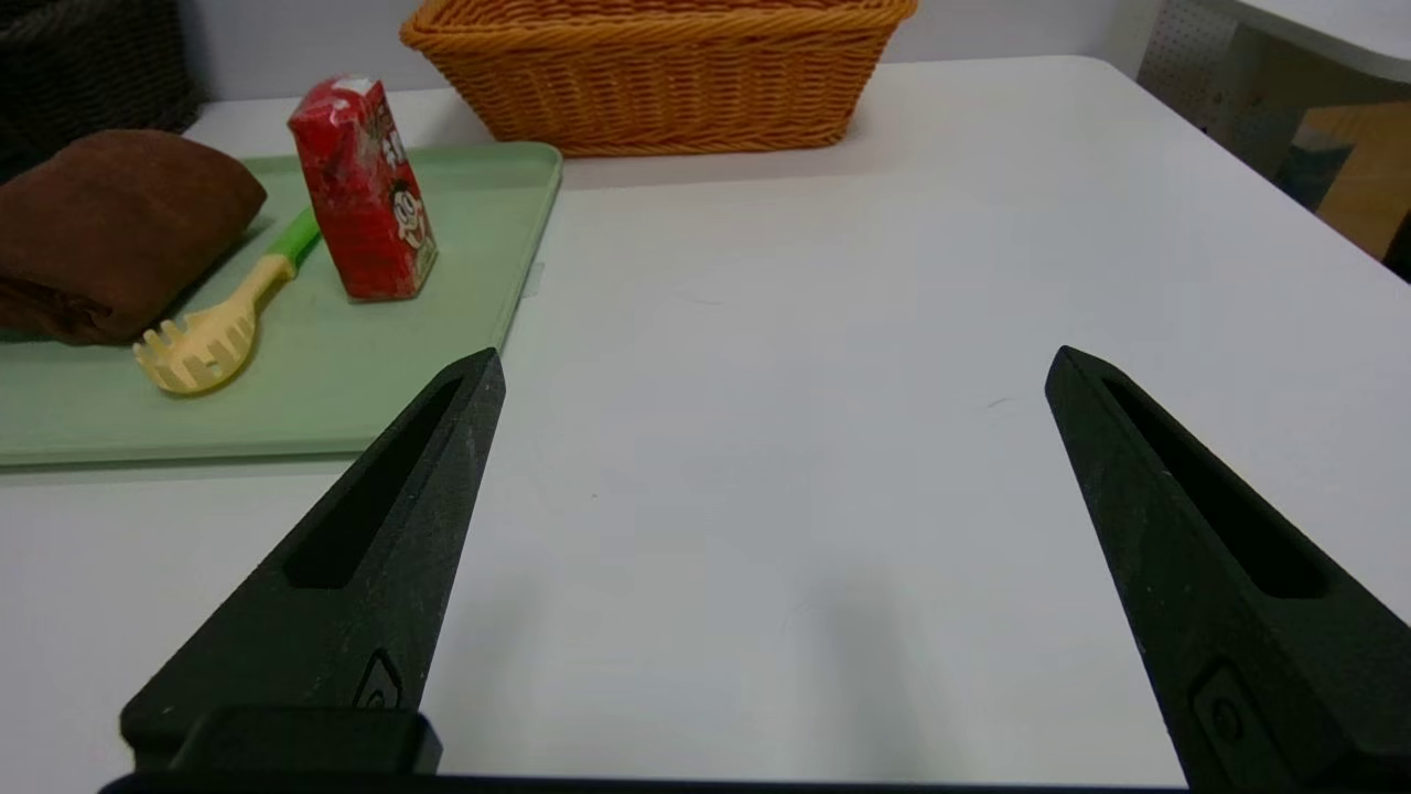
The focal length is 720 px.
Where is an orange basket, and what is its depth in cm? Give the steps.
Location: (671, 82)
Edge pixels: (447, 78), (869, 78)
Apparent size = 869 − 447 = 422 px
Actual size ≈ 24.6 cm
Distance = focal length × actual size / apparent size = 720 × 24.6 / 422 = 42.0 cm
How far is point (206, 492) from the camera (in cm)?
25.8
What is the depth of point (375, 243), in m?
0.32
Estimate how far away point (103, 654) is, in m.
0.21
